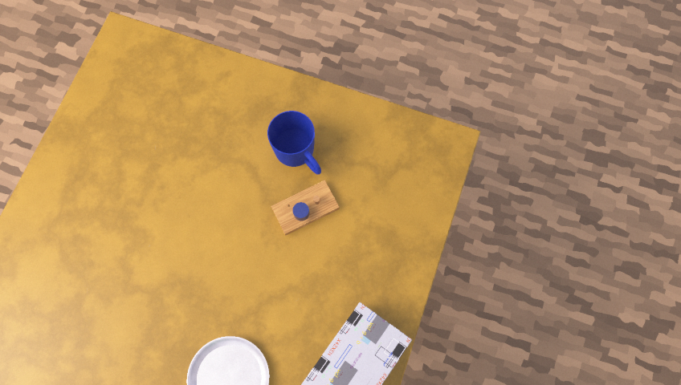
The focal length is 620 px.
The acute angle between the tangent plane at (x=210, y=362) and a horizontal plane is 0°.
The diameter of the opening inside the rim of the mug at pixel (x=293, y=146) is 8.1 cm.
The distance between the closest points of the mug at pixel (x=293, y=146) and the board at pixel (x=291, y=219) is 1.7 cm.
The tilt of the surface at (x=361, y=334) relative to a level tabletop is 0°.
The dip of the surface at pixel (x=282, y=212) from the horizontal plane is 0°.
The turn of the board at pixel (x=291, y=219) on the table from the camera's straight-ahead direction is 63°.
